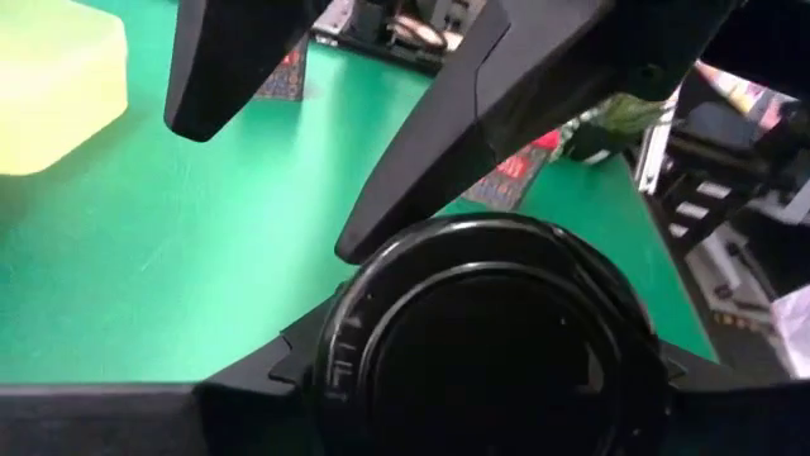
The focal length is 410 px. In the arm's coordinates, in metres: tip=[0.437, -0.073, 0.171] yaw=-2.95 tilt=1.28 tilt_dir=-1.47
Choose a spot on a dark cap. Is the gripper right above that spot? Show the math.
Dark cap: at (492, 342)
Where the gripper would land: (446, 303)
Error right in the image ~ -0.005 m (measured in the arm's xy plane; from this camera angle, the point appears right of the landing spot)
Error up in the image ~ -0.034 m
Image right, in the arm's axes = (cos(yaw), sin(yaw)) = (cos(-2.95), sin(-2.95)) = (-0.982, -0.190)
Image up, in the arm's axes = (-sin(yaw), cos(yaw)) = (0.190, -0.982)
Move = error right * image right + error up * image up = -0.005 * (-0.982, -0.190) + (-0.034) * (0.190, -0.982) = (-0.002, 0.034) m
Target = tip + move = (0.437, -0.073) + (-0.002, 0.034) = (0.435, -0.039) m
Distance to move = sqrt((-0.002)**2 + 0.034**2) = 0.034 m
Lined up (within 0.02 m)? 0.034 >= 0.02, so no
